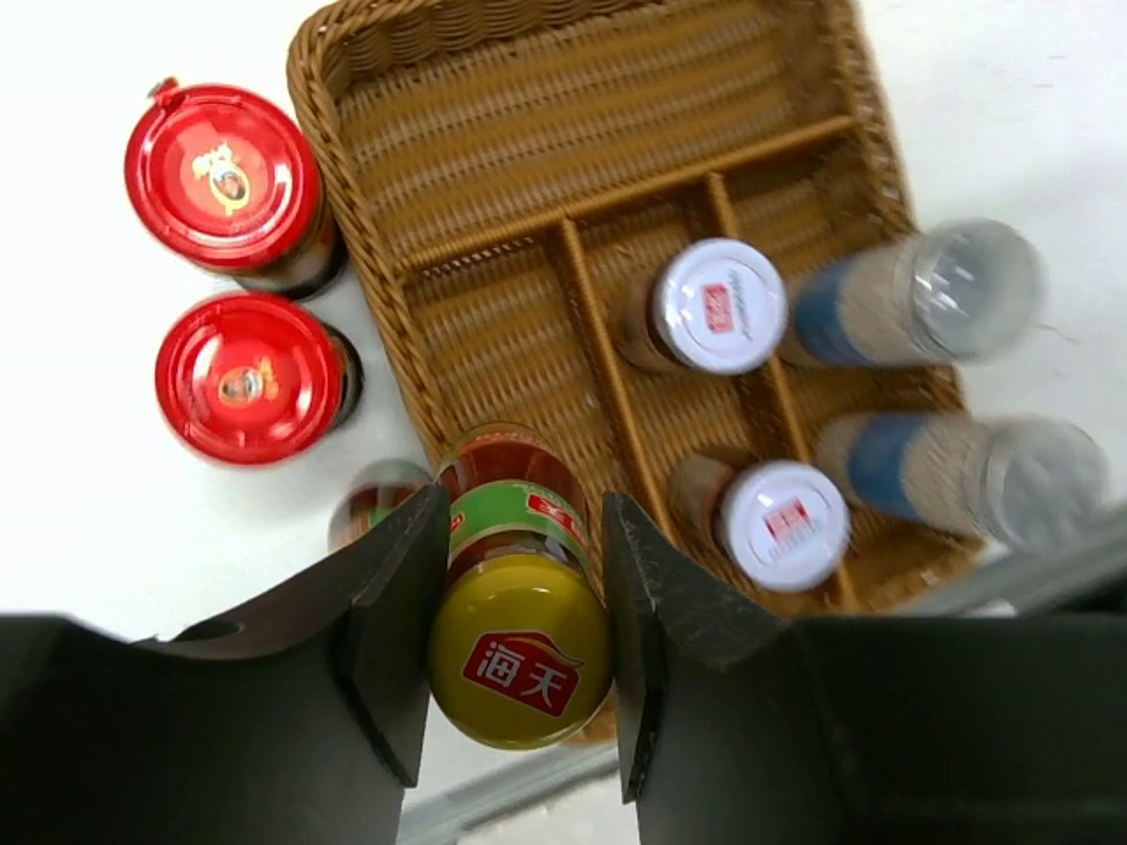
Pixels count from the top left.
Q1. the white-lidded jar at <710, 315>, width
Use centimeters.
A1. 7.6

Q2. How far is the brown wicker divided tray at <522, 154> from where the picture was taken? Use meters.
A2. 0.394

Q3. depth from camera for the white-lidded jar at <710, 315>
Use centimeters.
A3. 32.0

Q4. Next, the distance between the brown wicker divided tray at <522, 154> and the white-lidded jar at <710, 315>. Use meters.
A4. 0.157

